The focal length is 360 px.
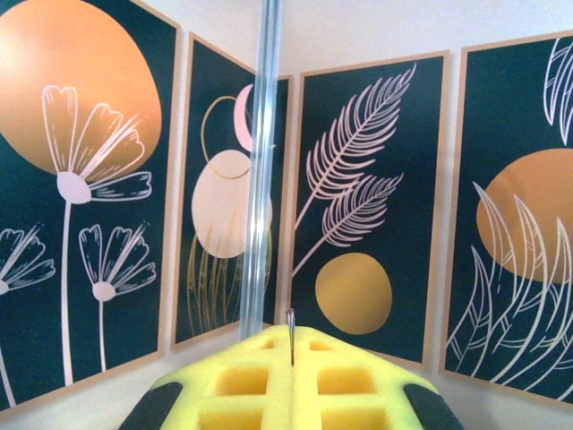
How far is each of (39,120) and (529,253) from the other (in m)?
0.798

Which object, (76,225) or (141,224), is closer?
(76,225)

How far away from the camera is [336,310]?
80.2 centimetres

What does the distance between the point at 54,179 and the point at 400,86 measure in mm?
648

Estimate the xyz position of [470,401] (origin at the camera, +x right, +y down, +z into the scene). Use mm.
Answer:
(348, 346, 657)

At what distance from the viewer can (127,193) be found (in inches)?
23.56

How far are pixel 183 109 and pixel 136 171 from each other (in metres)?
0.162

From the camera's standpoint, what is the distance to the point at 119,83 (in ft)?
1.867

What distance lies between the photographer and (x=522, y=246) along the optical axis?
2.036 ft

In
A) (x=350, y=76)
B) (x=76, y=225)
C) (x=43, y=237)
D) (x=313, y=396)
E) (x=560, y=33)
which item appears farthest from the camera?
(x=350, y=76)

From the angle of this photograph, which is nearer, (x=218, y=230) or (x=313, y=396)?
(x=313, y=396)

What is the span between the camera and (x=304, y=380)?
0.067 meters

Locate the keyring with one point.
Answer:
(291, 331)

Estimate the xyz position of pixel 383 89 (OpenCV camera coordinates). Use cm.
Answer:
(20.9, -27.0, 74.6)

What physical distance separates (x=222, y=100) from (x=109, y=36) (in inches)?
10.54

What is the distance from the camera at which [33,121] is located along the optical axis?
46.9cm

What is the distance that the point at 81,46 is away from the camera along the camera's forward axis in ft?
1.688

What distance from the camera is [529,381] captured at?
2.004ft
